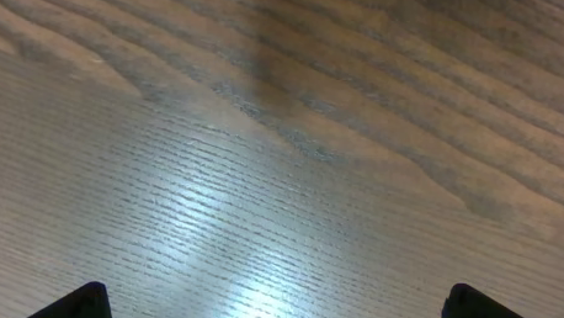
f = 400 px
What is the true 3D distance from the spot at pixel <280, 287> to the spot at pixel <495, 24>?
0.157 metres

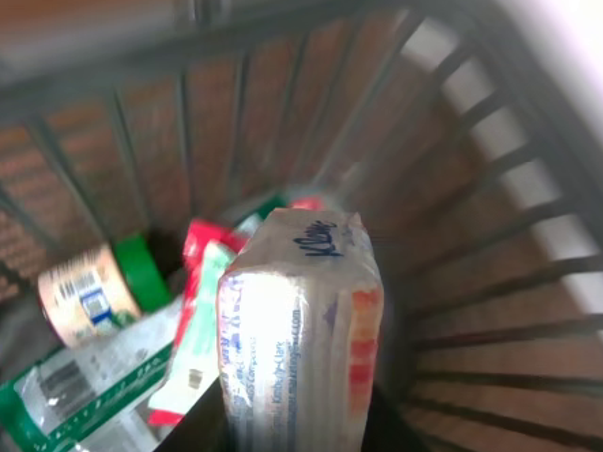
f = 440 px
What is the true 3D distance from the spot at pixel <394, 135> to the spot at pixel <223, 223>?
0.174 metres

